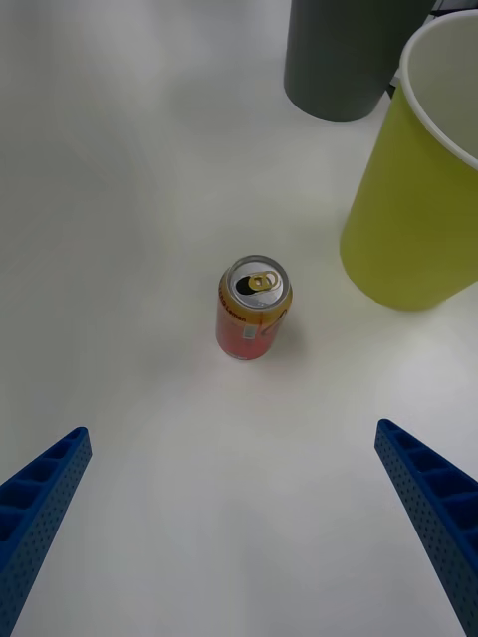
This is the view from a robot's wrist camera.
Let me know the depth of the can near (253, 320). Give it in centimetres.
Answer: Seen from the camera, the can near (253, 320) lies at a depth of 33.4 cm.
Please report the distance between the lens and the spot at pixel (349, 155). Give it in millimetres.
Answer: The spot at pixel (349, 155) is at a depth of 581 mm.
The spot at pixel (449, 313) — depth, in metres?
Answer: In this image, the depth of the spot at pixel (449, 313) is roughly 0.481 m.
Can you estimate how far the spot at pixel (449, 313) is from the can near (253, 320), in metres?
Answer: The estimated distance from the spot at pixel (449, 313) to the can near (253, 320) is 0.290 m.
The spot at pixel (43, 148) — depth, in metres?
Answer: Measured from the camera, the spot at pixel (43, 148) is 0.520 m away.
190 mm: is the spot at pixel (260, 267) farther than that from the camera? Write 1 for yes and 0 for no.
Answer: 1
